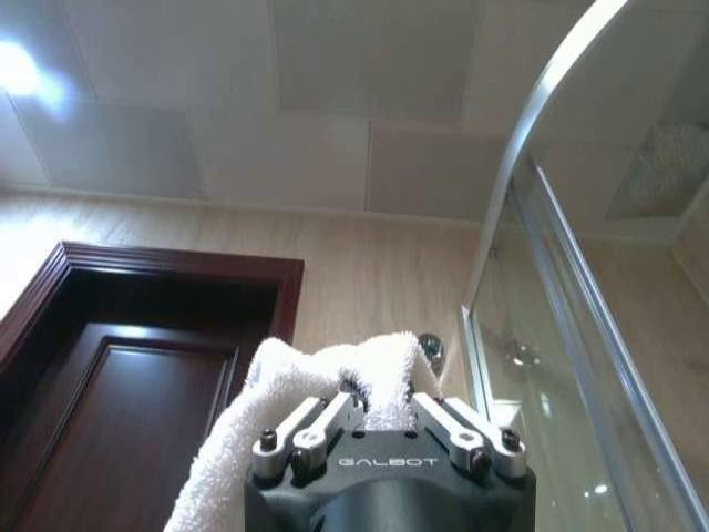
The depth of the surface at (579, 135) is 106 centimeters.
In the real scene, the surface at (137, 188) and the surface at (501, 30) are separated by 132 centimeters, point to point.
From the viewpoint of this photo, the surface at (189, 388) is 107 centimeters away.
Measured in 3D, the distance from the surface at (189, 388) to the surface at (174, 258) is 33 centimeters.
Measured from the camera, the closer of the surface at (174, 258) and the surface at (137, 188) is the surface at (174, 258).
Looking through the camera, the surface at (501, 30) is about 102 centimeters away.
